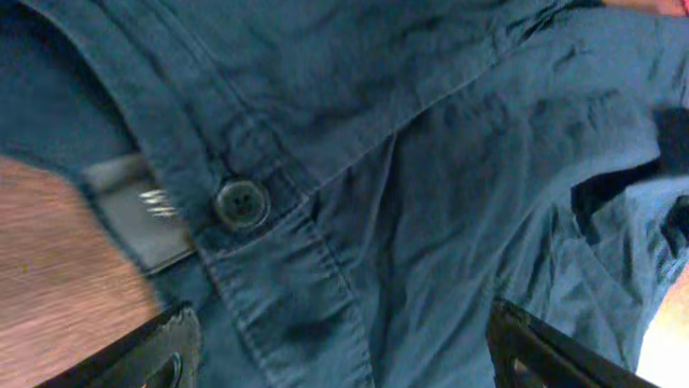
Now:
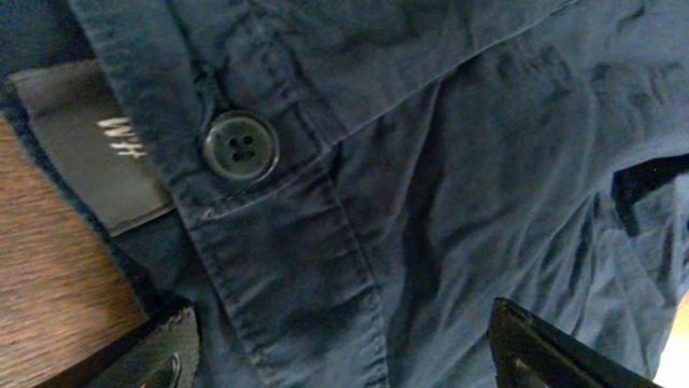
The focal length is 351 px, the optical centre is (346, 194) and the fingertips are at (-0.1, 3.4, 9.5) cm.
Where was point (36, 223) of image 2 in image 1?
[101, 268]
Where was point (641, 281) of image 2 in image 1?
[607, 284]
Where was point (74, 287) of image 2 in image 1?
[128, 314]
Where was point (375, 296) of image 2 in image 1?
[354, 308]
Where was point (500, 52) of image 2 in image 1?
[447, 103]
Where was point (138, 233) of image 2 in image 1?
[171, 271]
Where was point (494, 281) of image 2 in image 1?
[453, 291]
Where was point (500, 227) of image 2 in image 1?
[453, 247]
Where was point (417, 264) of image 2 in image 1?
[388, 281]
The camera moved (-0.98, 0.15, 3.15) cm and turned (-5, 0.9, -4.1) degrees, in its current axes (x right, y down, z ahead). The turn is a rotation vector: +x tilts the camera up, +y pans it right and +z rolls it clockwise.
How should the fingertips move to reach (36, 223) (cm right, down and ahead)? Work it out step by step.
Match in image 1: (101, 268)
Lens distortion: small
With the camera's turn undone = (101, 268) rotated by (5, -0.9, 4.1) degrees = (92, 219)
Disparity in x = 92 - 36 = 56 px
Pixels from centre = 92 - 346 = -254 px
Depth = (focal length · move right - pixels from centre · move ahead) / disparity = (351 · (-0.98) - (-254) · 3.15) / 56 = (-343.98 - (-800.1)) / 56 = 456.12 / 56 = 8.1 cm
Right of the camera = (x - centre x) · depth / focal length = (36 - 346) · 8.1 / 351 = -7.2 cm
Down from the camera = (y - centre y) · depth / focal length = (223 - 194) · 8.1 / 351 = 0.7 cm
From the fingertips = (right, down, depth) - fingertips = (-7.2, 0.7, 8.1) - (-0.1, 3.4, 9.5) = (-7.1, -2.7, -1.4) cm
Between the fingers? no
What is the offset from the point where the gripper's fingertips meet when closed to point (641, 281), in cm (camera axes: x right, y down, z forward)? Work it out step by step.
Match in image 1: (607, 284)
Lens distortion: small
With the camera's turn undone = (607, 284) rotated by (5, -0.9, 4.1) degrees = (588, 269)
Disparity in x = 588 - 641 = -53 px
Pixels from centre = 588 - 346 = 242 px
Depth = (focal length · move right - pixels from centre · move ahead) / disparity = (351 · (-0.98) - 242 · 3.15) / (-53) = (-343.98 - 762.3) / (-53) = -1106.28 / (-53) = 20.9 cm
Right of the camera ≈ 17.8 cm
Down from the camera ≈ 5.3 cm
From the fingertips = (right, down, depth) - fingertips = (17.8, 5.3, 20.9) - (-0.1, 3.4, 9.5) = (17.9, 1.9, 11.4) cm
Between the fingers? no
